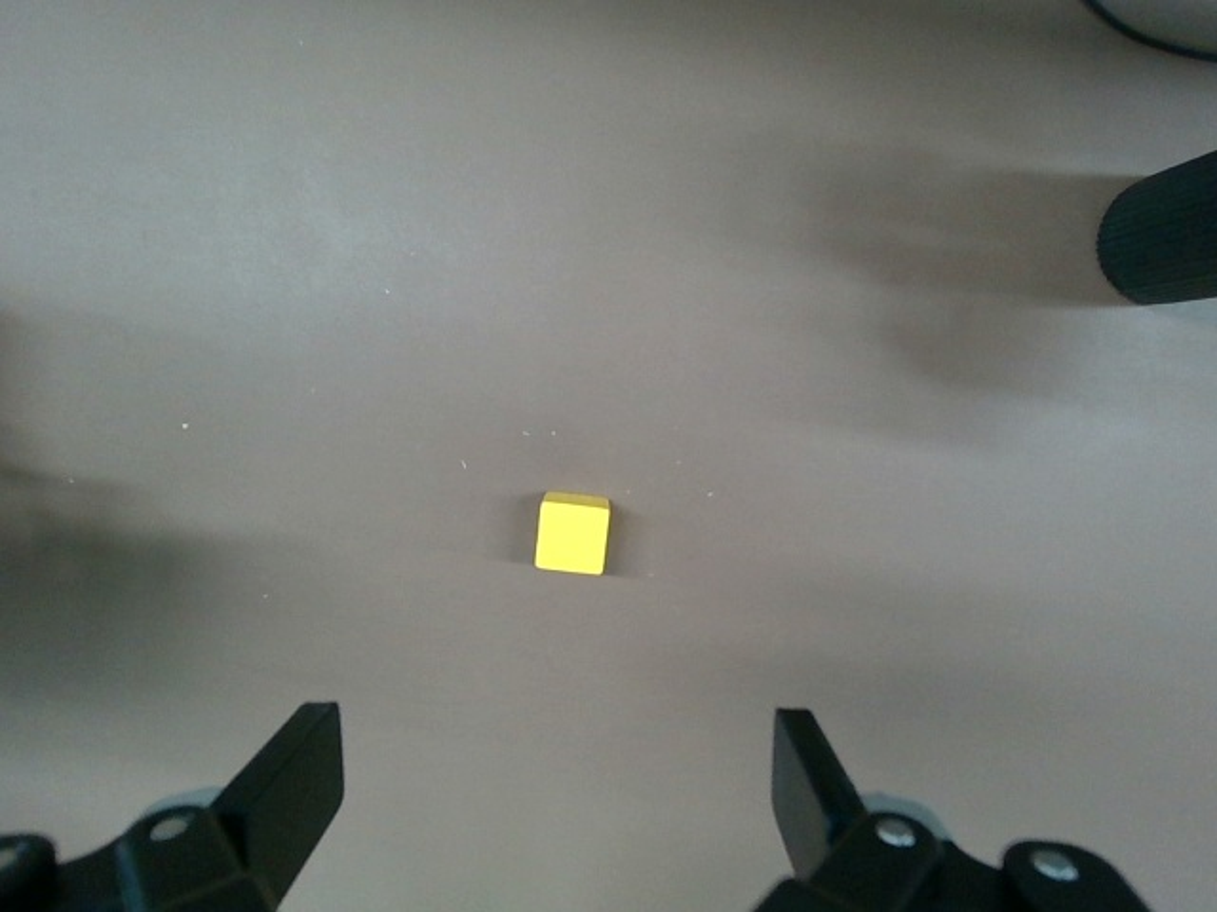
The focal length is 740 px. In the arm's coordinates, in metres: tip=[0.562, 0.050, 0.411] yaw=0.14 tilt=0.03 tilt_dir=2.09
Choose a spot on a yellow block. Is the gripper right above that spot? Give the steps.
Yellow block: pixel (575, 534)
Spot straight below the gripper: (600, 489)
Gap right in the picture ~ -0.017 m
Gap up in the picture ~ -0.023 m
Picture right, in the arm's axes = (cos(yaw), sin(yaw)) = (cos(0.14), sin(0.14)) = (0.990, 0.140)
Picture up, in the arm's axes = (-sin(yaw), cos(yaw)) = (-0.140, 0.990)
Move = gap right * picture right + gap up * picture up = -0.017 * (0.990, 0.140) + (-0.023) * (-0.140, 0.990) = (-0.014, -0.025) m
New position = tip + move = (0.562, 0.050) + (-0.014, -0.025) = (0.548, 0.025) m
Length of the move = sqrt((-0.014)**2 + (-0.025)**2) = 0.029 m
Lined up (within 0.02 m)? 0.029 >= 0.02, so no
